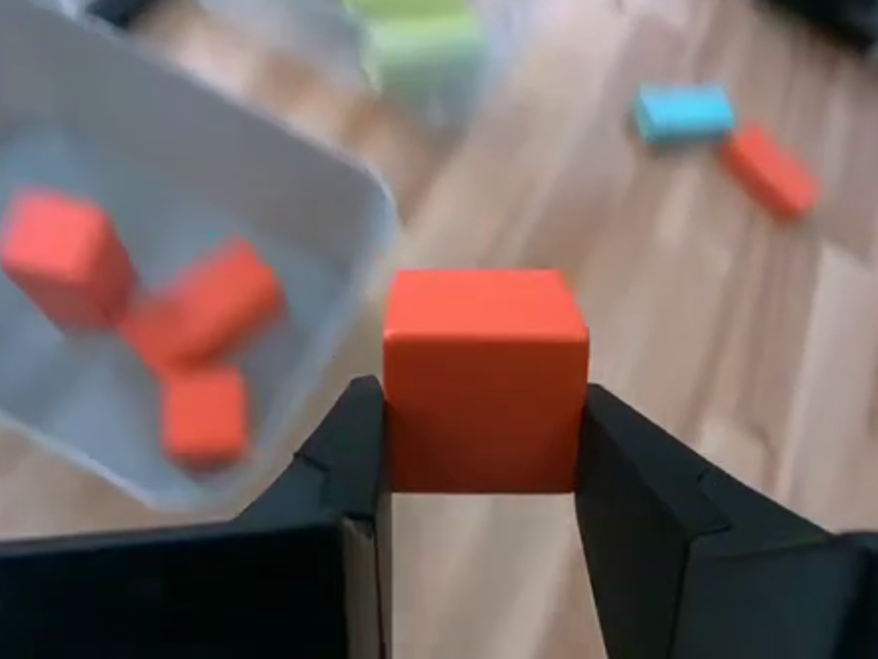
Numbering them 1 and 2 from the left in this photo, which gets number 1, the blue block seen at (685, 113) or the small red-orange cube seen at (60, 250)?
The small red-orange cube.

Were the wrist camera rolled upside down about its lens axis, would the small red-orange cube seen at (60, 250) show up to the left or right of the blue block seen at (685, 113)?
Right.

Considering only the small red-orange cube seen at (60, 250) and the blue block seen at (685, 113), is the small red-orange cube seen at (60, 250) in the foreground or the background?
The foreground.

